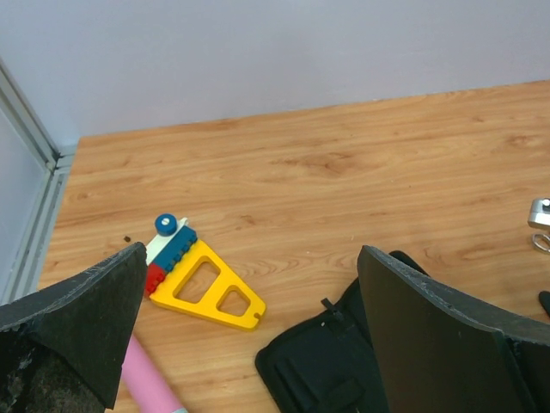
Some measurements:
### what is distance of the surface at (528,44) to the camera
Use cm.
It's about 65.9 centimetres away.

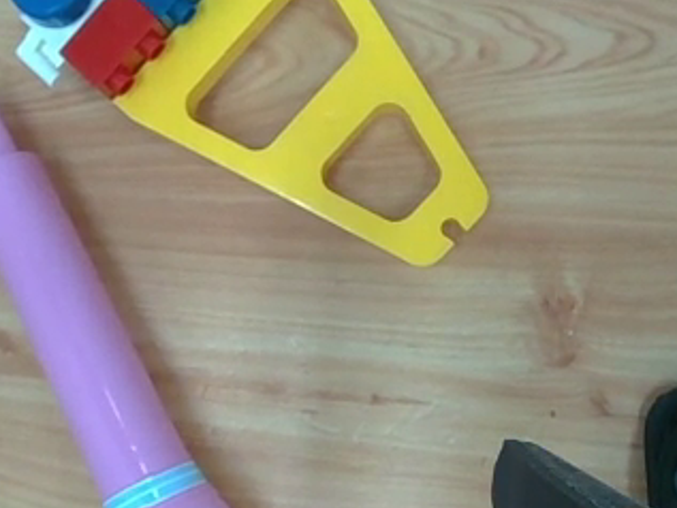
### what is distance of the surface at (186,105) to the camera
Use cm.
It's about 33.5 centimetres away.

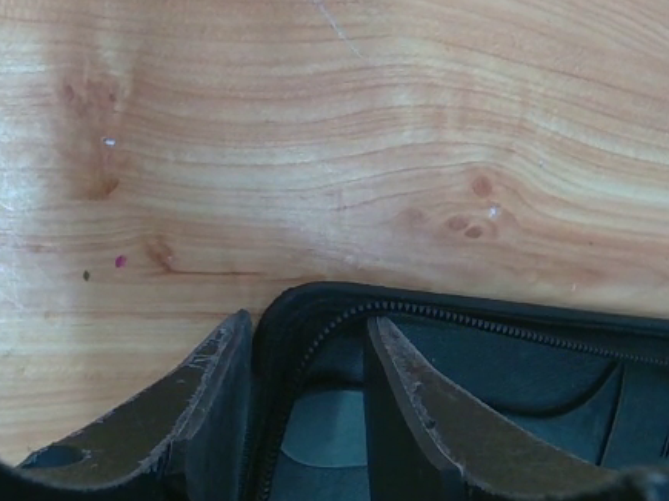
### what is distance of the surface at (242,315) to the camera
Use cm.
It's about 13.9 centimetres away.

